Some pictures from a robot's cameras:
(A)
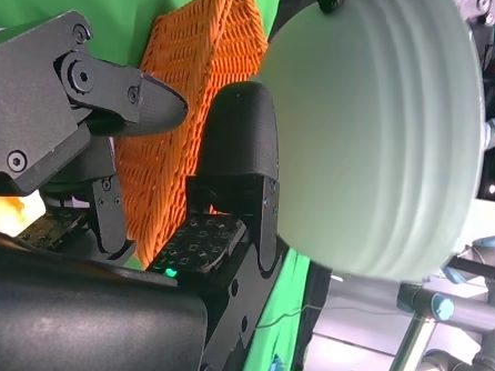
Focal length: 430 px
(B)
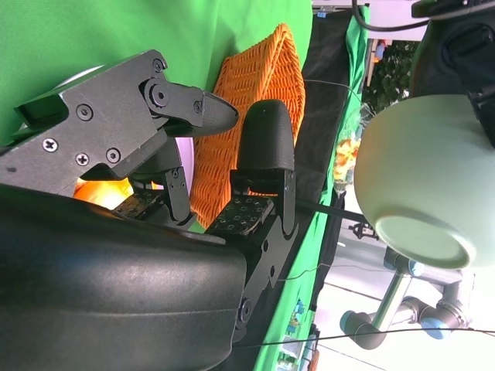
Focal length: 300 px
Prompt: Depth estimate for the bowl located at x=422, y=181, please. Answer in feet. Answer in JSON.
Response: {"value_ft": 0.8}

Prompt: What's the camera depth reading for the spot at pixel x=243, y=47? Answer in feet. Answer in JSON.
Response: {"value_ft": 1.5}

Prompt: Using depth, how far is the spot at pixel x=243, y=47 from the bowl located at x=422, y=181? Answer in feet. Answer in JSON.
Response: {"value_ft": 1.1}

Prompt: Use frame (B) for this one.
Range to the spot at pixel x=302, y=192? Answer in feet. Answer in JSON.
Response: {"value_ft": 3.2}

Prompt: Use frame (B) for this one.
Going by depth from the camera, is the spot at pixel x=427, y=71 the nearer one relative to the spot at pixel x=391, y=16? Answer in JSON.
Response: {"value": true}

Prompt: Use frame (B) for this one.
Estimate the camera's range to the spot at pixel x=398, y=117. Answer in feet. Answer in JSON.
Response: {"value_ft": 0.9}

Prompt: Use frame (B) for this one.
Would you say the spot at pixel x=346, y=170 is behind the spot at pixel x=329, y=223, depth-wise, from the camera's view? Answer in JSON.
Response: {"value": false}

